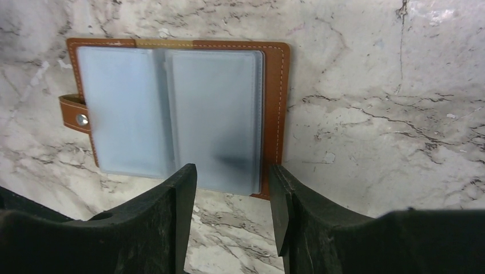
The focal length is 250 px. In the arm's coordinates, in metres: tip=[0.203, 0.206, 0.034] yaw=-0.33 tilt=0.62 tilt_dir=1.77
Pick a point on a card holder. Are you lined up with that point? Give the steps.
Card holder: pixel (179, 101)
Spot straight below the gripper: (240, 160)
Error right in the picture ≈ -0.040 m
Error up in the picture ≈ 0.037 m
Picture right, in the arm's axes = (cos(yaw), sin(yaw)) = (cos(-0.33), sin(-0.33)) = (0.946, -0.324)
Picture up, in the arm's axes = (-sin(yaw), cos(yaw)) = (0.324, 0.946)
Move = error right × picture right + error up × picture up = -0.040 × (0.946, -0.324) + 0.037 × (0.324, 0.946) = (-0.026, 0.048) m
Goal = tip + move = (0.203, 0.206) + (-0.026, 0.048) = (0.177, 0.254) m
Length of the move = √((-0.026)² + 0.048²) = 0.055 m
Lined up (within 0.02 m)? 0.055 ≥ 0.02, so no
